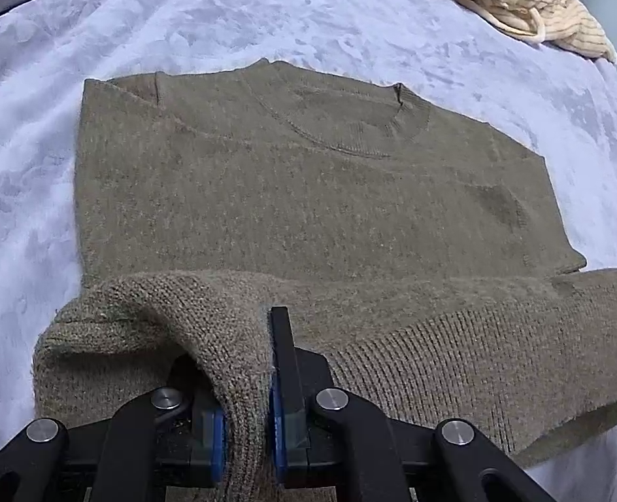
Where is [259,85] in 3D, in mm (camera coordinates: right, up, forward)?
(-38, 136, 311)

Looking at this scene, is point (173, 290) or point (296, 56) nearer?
point (173, 290)

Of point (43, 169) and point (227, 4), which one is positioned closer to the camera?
point (43, 169)

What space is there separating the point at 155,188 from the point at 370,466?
0.216m

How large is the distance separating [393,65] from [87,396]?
409 millimetres

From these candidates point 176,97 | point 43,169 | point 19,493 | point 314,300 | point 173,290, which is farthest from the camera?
point 176,97

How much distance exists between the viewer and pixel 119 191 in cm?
22.6

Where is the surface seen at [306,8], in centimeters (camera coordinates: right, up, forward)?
(0.5, 26.2, 38.4)

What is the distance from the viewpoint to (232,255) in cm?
23.5

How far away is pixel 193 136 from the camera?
266mm

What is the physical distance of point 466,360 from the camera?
0.489 feet

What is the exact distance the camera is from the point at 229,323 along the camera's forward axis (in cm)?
10.1

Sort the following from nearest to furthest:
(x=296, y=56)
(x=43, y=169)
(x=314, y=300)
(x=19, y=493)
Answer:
(x=19, y=493)
(x=314, y=300)
(x=43, y=169)
(x=296, y=56)

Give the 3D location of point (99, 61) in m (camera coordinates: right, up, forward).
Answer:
(-0.173, 0.158, 0.279)

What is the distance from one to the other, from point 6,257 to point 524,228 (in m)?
0.391

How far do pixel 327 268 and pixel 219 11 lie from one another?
28.2cm

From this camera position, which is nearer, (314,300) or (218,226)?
(314,300)

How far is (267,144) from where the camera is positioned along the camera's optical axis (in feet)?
0.926

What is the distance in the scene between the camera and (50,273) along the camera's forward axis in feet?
0.654

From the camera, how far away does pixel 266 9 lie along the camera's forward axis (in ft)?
1.200

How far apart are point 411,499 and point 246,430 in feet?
0.140

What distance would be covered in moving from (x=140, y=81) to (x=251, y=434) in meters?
0.276

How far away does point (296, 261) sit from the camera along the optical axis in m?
0.245
